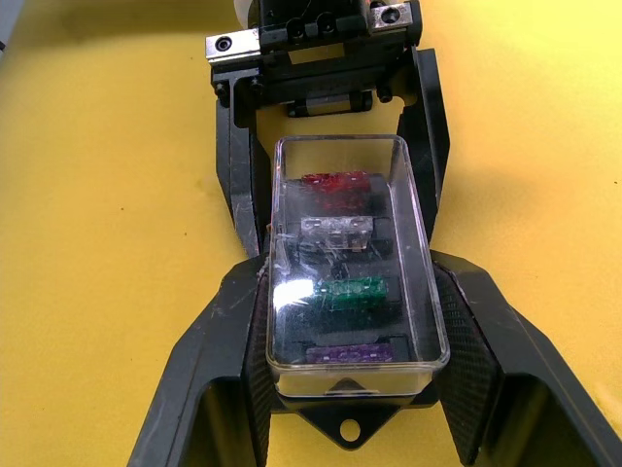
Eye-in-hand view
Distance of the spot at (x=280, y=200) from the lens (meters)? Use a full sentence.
The camera is separated from the spot at (x=280, y=200) by 0.105 m.
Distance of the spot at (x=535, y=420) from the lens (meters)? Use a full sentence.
The camera is separated from the spot at (x=535, y=420) by 0.058 m.
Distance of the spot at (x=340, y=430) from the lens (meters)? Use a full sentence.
The camera is separated from the spot at (x=340, y=430) by 0.097 m.
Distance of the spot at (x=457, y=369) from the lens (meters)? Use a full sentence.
The camera is separated from the spot at (x=457, y=369) by 0.073 m.
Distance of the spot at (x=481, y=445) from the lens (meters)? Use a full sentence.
The camera is separated from the spot at (x=481, y=445) by 0.066 m.
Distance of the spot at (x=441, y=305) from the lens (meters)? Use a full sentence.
The camera is separated from the spot at (x=441, y=305) by 0.083 m.
